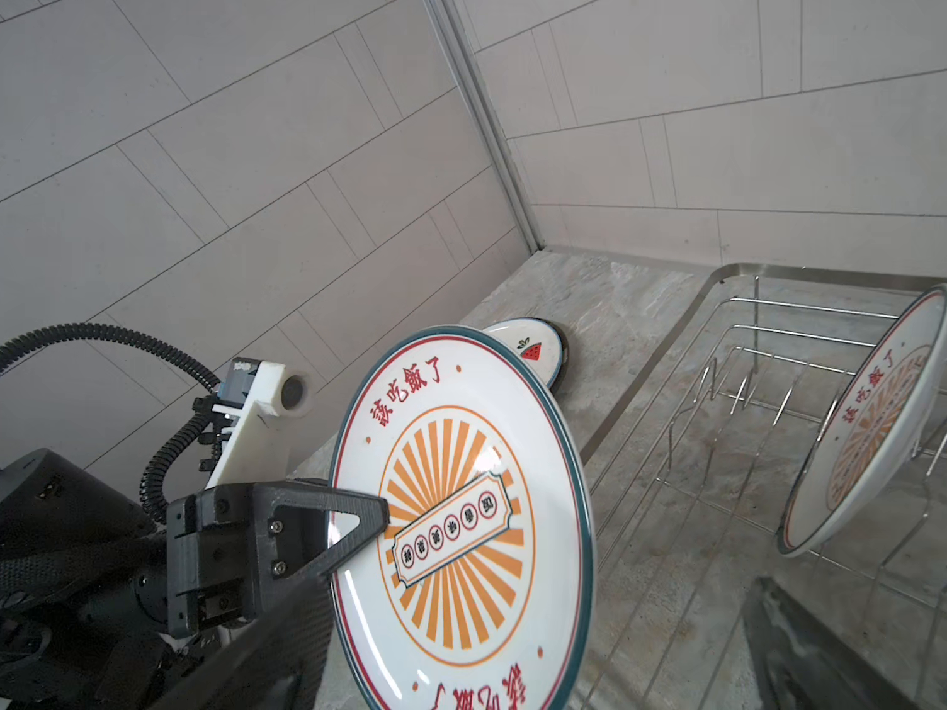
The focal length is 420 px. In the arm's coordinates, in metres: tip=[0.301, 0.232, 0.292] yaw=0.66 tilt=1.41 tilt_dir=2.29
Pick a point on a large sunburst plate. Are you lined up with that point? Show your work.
Large sunburst plate: at (461, 517)
Where the gripper would land, going straight down: below the image
Error right in the image: about -0.053 m
Error up in the image: about 0.073 m
Image right, in the arm's axes = (cos(yaw), sin(yaw)) = (cos(0.66), sin(0.66)) = (0.790, 0.613)
Image up, in the arm's axes = (-sin(yaw), cos(yaw)) = (-0.613, 0.790)
Move = error right * image right + error up * image up = -0.053 * (0.790, 0.613) + 0.073 * (-0.613, 0.790) = (-0.087, 0.025) m
Target = tip + move = (0.301, 0.232) + (-0.087, 0.025) = (0.214, 0.257) m
Distance to move = sqrt((-0.087)^2 + 0.025^2) = 0.091 m
Lined up (within 0.02 m)? 0.091 >= 0.02, so no
